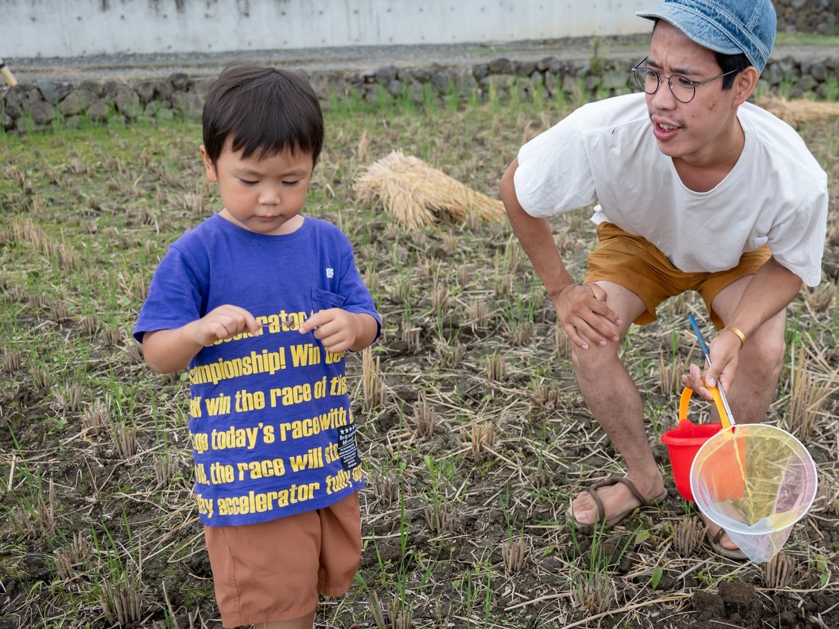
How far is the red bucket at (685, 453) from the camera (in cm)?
212.9
